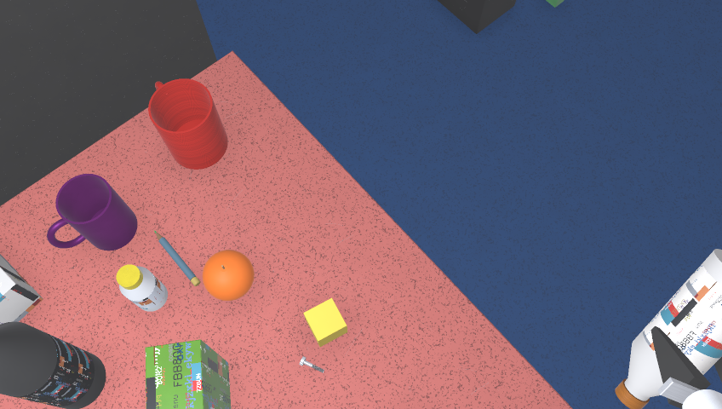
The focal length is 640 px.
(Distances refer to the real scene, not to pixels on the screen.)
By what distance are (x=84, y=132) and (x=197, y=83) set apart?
35.3 cm

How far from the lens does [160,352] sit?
0.71m

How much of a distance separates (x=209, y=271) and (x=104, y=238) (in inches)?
6.44

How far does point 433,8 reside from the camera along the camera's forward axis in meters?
2.27

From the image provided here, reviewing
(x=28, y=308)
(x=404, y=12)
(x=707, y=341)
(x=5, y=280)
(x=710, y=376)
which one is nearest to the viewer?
(x=707, y=341)

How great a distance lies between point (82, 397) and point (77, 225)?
22.1 centimetres

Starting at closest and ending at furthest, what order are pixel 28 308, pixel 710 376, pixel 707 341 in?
pixel 707 341 < pixel 28 308 < pixel 710 376

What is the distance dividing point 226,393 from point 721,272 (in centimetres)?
58.8

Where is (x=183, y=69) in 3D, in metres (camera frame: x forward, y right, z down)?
(1.205, -0.336, -0.255)

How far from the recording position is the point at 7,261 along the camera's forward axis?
36.44 inches

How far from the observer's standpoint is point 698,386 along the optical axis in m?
0.52

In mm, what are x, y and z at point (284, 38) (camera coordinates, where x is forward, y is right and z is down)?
(2214, -265, -576)

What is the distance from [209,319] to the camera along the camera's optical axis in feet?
2.93

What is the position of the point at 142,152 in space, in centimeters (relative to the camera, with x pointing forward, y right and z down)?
(99.7, -34.2, -8.2)

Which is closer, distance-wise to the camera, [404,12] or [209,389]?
[209,389]

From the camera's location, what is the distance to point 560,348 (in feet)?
5.88

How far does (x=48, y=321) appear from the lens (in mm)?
892

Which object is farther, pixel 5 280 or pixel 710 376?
pixel 710 376

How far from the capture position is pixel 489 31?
2.23 meters

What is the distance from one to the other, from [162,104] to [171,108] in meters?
0.03

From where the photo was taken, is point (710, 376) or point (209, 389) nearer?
point (209, 389)

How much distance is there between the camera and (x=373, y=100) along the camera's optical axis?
2116 mm

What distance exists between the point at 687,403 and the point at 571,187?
1.54 m
